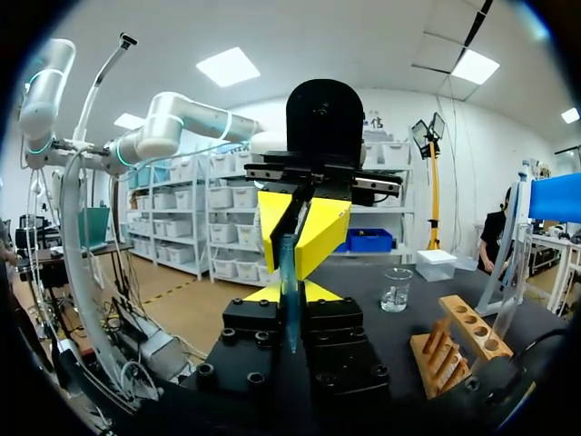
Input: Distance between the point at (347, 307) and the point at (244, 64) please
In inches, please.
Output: 95.9 inches
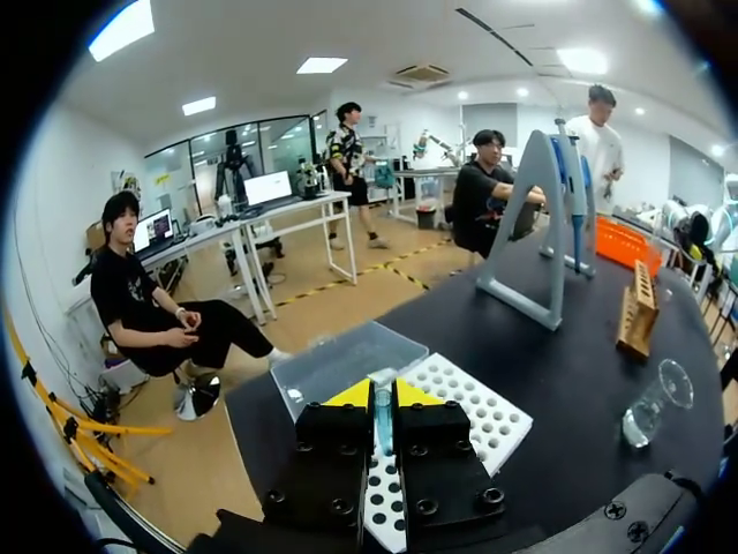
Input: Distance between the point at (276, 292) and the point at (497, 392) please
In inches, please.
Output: 81.7 inches
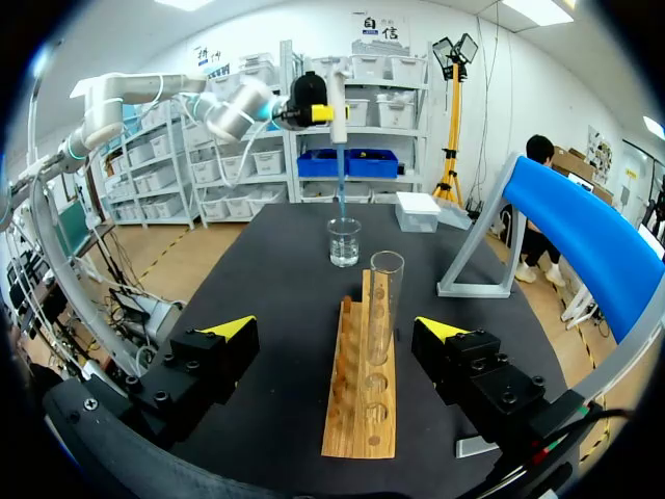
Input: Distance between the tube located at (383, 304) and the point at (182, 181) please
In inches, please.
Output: 109.3 inches
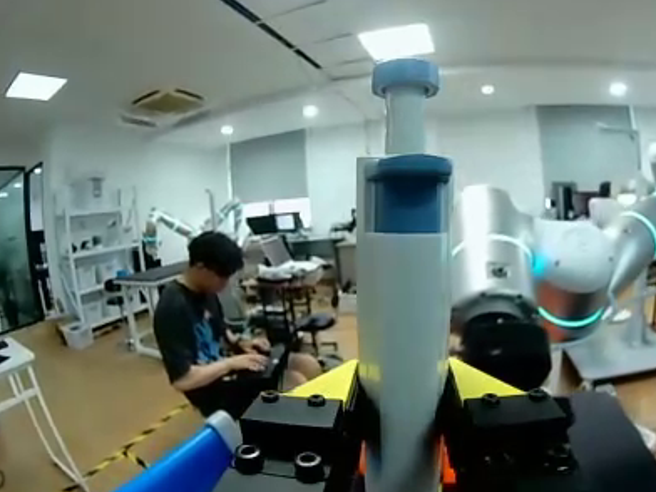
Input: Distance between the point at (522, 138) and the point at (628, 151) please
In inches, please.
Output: 72.1 inches
